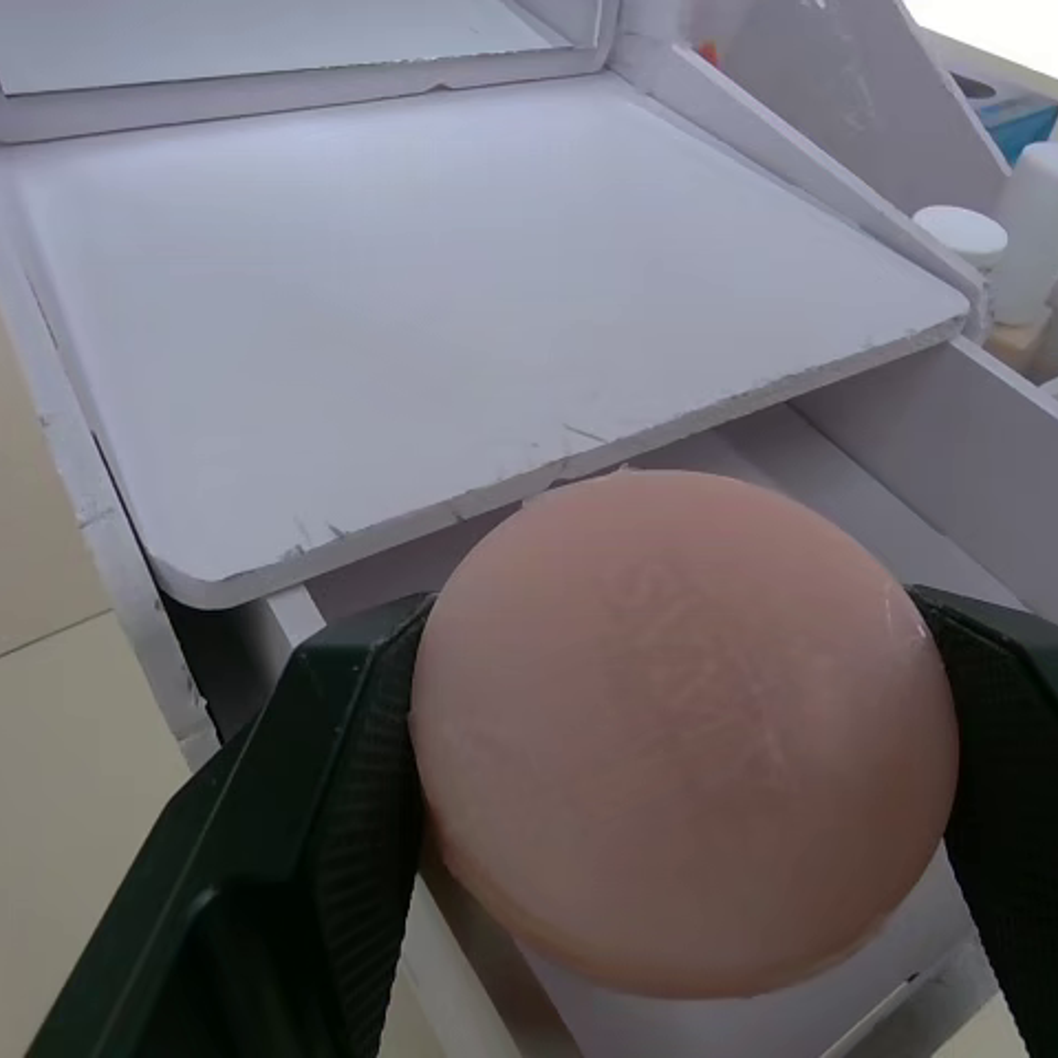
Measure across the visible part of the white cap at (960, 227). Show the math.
True size ≈ 2.1 cm
Edges: (932, 206), (1002, 257)
Size in pixels = √((1002 - 932)² + (257 - 206)²) = 87 px
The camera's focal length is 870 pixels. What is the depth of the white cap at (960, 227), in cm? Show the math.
Distance = focal length × true size / size in pixels = 870 × 2.1 / 87 = 21.0 cm
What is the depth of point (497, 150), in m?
0.19
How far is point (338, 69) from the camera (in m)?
0.19
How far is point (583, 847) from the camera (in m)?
0.08
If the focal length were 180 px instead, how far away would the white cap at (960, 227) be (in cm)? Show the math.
Distance = focal length × true size / size in pixels = 180 × 2.1 / 87 = 4.3 cm
